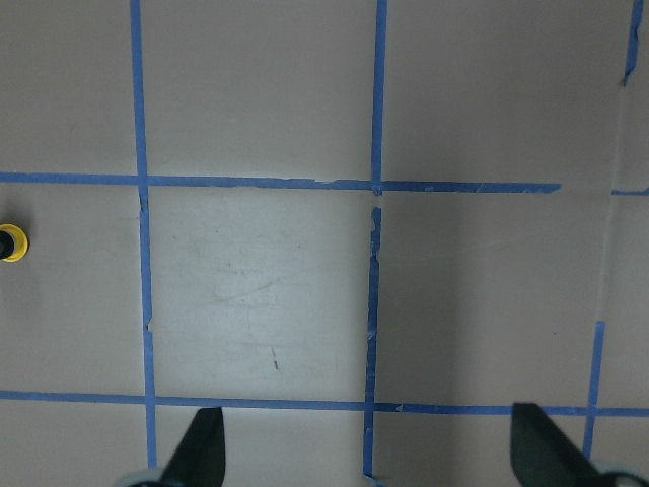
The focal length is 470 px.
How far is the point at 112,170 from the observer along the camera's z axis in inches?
19.07

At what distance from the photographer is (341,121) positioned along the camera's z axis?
47.1 centimetres

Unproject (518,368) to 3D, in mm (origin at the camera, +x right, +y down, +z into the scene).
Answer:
(200, 135, 510)

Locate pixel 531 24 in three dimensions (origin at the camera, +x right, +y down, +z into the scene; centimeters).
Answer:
(19.0, -20.8, 45.1)

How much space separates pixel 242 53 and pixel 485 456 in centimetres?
49.9

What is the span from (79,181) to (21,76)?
115 mm

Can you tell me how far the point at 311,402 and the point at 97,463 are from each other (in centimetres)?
25.8

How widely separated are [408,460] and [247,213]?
32.6 centimetres

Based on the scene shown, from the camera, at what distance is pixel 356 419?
0.523 metres

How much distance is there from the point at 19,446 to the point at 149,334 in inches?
8.29

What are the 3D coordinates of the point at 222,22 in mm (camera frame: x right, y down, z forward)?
(-106, -212, 457)

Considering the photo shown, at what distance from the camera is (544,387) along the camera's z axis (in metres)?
0.513

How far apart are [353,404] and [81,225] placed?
0.346m

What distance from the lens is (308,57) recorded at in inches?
18.14

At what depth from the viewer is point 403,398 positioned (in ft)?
1.699

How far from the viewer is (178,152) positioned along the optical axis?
18.89 inches

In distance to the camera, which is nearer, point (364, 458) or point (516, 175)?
point (516, 175)

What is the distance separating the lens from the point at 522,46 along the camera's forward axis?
1.490ft

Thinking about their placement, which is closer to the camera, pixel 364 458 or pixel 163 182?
pixel 163 182

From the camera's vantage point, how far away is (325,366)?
514 millimetres
